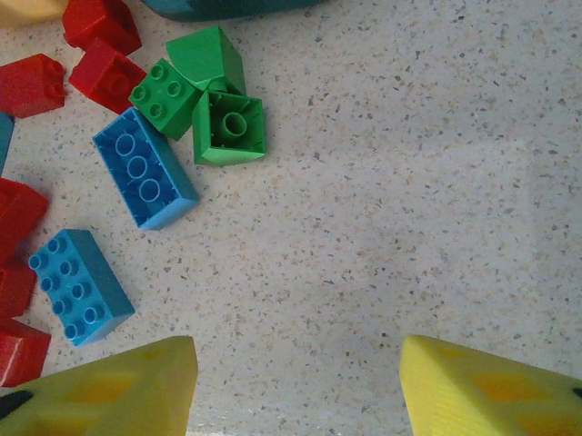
A horizontal scan of the image sees the red lego at (31,81) before the green lego at (227,120). At which edge, right or left, does the scan finish?
1. right
2. left

1

Seen from behind a backlit sign showing this photo, does the red lego at (31,81) appear to the right or left of the green brick at (205,56)?
1. right
2. left

1

